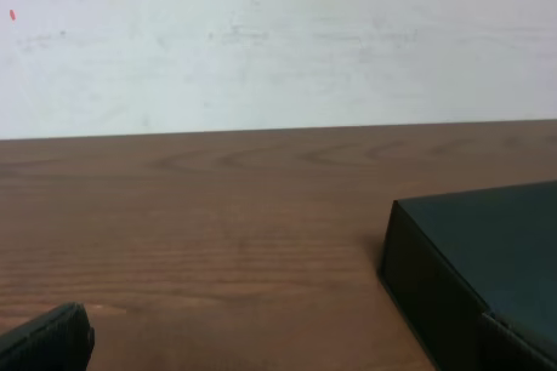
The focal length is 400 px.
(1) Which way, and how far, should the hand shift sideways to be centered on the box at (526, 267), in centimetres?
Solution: right: 15.1cm
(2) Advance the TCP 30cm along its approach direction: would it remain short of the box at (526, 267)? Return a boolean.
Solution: false
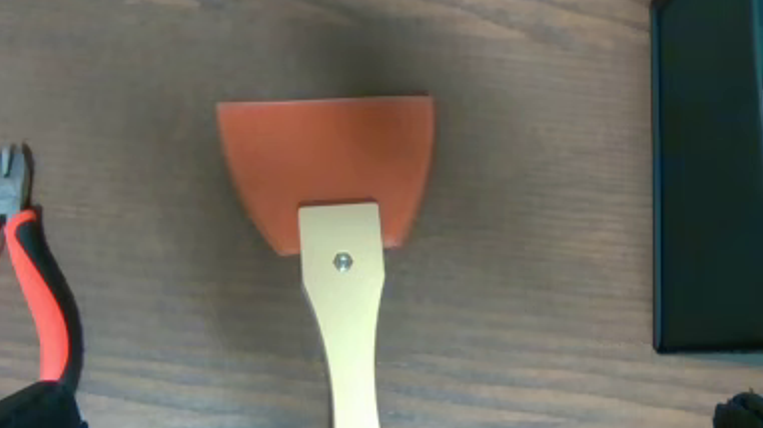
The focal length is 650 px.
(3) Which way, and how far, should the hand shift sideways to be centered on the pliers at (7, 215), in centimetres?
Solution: left: 15.6cm
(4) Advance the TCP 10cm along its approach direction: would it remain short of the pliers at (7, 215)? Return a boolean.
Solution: true
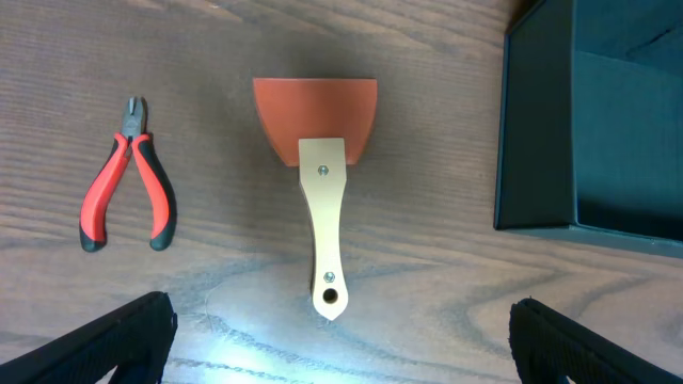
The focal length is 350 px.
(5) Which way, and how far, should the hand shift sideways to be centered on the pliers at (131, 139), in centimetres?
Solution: left: 14.8cm
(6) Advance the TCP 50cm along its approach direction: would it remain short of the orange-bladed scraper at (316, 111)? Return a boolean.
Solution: false
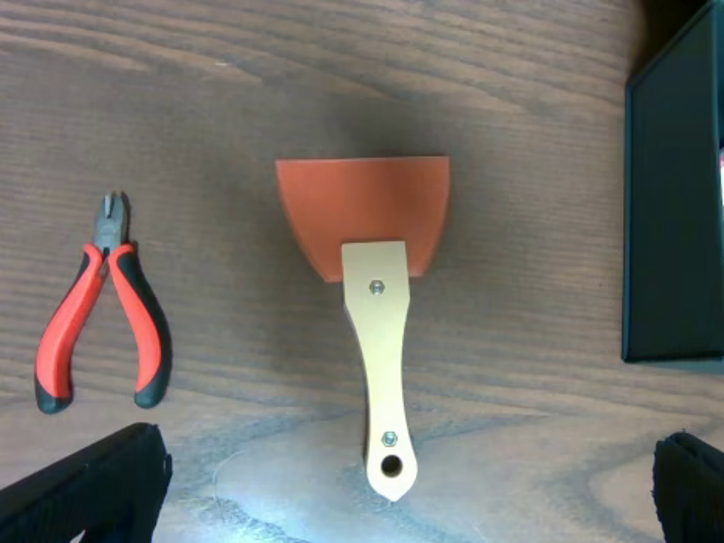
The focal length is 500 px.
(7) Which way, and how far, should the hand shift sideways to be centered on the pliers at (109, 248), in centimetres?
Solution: left: 15.2cm
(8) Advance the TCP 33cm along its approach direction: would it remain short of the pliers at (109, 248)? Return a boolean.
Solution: false
